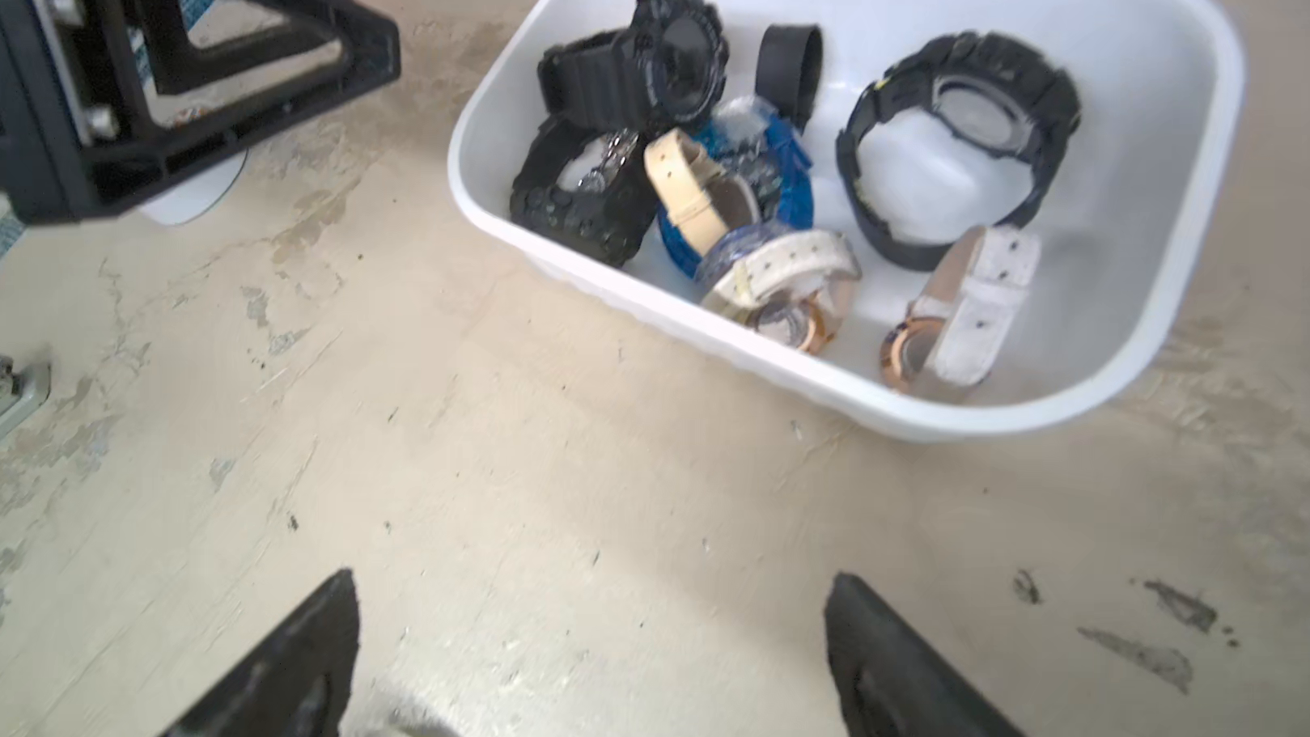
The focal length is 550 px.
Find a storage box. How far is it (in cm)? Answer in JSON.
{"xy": [1144, 40], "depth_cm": 17.5}
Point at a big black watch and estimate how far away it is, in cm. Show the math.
Position in the image: (642, 78)
Edge pixels: (570, 120), (722, 29)
Span in pixels = √((722 - 570)² + (120 - 29)²) = 177 px
Actual span ≈ 7.1 cm
Distance = focal length × actual span / span in pixels = 550 × 7.1 / 177 = 22.1 cm
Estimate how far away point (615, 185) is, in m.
0.226
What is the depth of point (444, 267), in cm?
30.4
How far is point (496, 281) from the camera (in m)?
0.290
